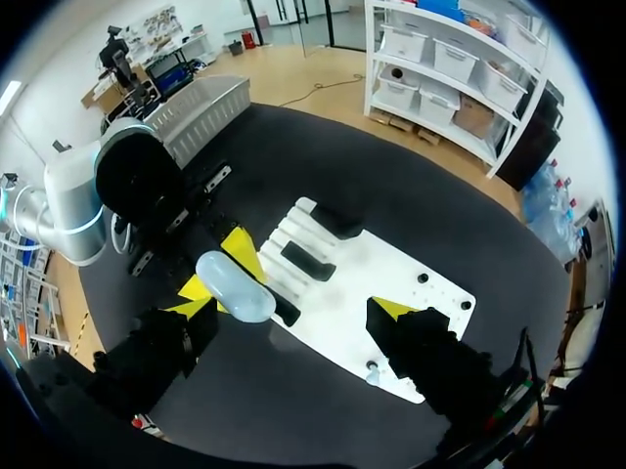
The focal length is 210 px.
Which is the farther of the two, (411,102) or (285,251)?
(411,102)

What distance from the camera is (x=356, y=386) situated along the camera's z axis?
0.184m

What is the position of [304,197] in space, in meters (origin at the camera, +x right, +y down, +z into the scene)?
(0.006, -0.043, 0.292)

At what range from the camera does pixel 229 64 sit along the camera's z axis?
2.476m

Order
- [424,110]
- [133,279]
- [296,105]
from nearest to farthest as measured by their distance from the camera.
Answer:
[133,279] → [424,110] → [296,105]

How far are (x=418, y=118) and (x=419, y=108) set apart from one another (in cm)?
8.5

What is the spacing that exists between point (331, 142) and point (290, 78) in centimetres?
218.6

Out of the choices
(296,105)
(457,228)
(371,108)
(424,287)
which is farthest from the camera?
(296,105)

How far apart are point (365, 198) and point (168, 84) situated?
11.729 feet

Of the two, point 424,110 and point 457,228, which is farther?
point 424,110

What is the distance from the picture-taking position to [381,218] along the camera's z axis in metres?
0.269

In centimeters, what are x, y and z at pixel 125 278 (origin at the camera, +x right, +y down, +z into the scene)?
(-34.0, 9.9, 28.6)

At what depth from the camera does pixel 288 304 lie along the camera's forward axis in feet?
0.718

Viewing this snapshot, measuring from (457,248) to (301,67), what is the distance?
8.820 ft

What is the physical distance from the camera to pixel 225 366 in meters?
0.214

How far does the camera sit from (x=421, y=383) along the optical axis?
48 mm

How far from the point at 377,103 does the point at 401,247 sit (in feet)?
4.949

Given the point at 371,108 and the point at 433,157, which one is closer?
the point at 433,157

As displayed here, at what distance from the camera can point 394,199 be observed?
0.278 meters

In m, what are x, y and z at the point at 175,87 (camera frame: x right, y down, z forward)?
(-2.012, -2.270, 2.292)

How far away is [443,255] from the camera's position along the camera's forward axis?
23.2cm

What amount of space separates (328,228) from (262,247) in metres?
0.089

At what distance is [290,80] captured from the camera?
6.095 ft
